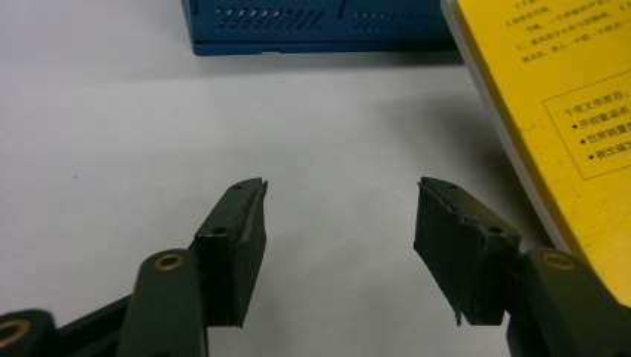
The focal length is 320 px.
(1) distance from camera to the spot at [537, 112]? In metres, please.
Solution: 0.130 m
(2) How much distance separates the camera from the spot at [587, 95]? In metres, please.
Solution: 0.128 m
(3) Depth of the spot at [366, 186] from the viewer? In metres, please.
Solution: 0.147 m
